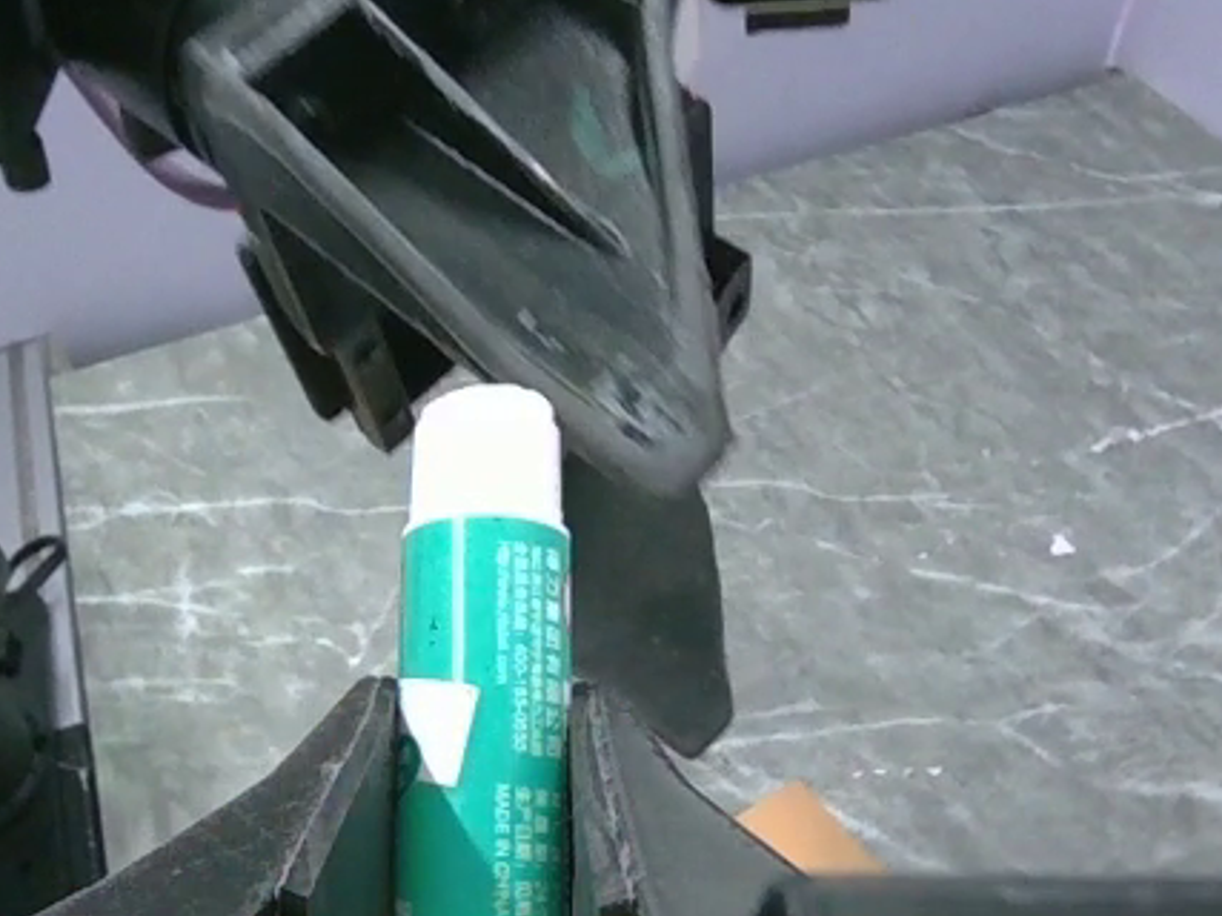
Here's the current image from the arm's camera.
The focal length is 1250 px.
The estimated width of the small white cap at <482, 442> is 17mm.
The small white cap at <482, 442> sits 141mm from the camera.
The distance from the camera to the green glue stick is 126mm.
